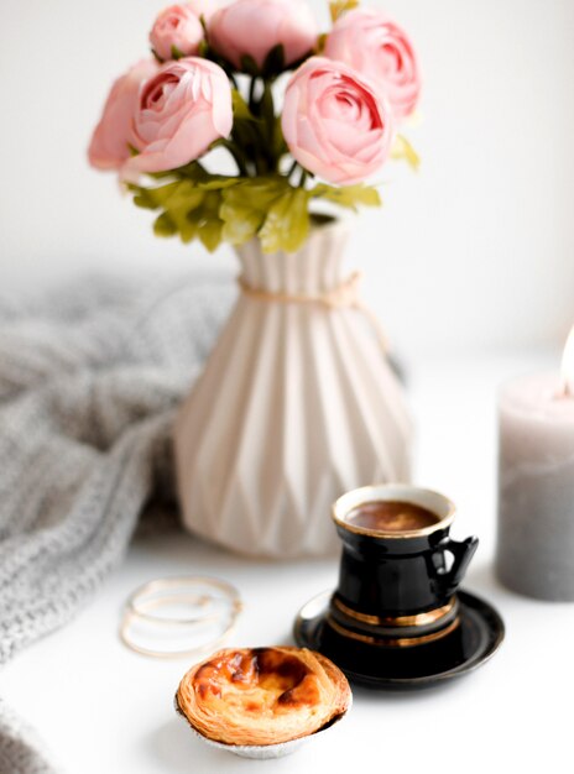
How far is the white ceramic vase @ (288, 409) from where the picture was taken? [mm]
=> About 898 millimeters.
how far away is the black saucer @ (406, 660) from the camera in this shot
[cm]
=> About 79.2 centimeters.
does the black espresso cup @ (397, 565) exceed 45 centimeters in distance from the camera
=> Yes.
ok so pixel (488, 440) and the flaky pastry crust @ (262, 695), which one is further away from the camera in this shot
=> Pixel (488, 440) is the more distant one.
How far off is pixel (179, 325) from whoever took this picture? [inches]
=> Its depth is about 45.2 inches.
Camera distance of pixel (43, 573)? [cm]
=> Looks like 89.1 centimeters.
